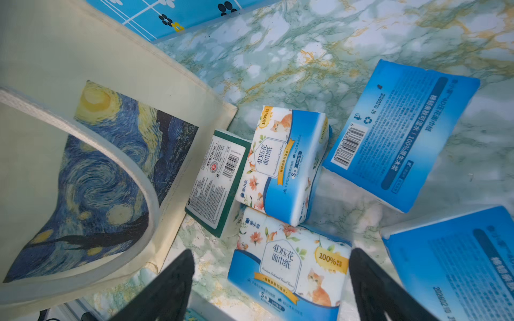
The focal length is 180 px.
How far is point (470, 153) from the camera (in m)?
0.203
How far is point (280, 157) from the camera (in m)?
0.225
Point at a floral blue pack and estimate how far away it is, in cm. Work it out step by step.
Pixel: (288, 267)
Edges: (234, 252), (343, 290)
Size in the image = √((343 - 234)² + (290 - 252)²) = 115 px
Physical size ≈ 12.6 cm
Distance from the camera = focal length × physical size / size in the image = 180 × 12.6 / 115 = 19.7 cm
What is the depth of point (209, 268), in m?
0.310
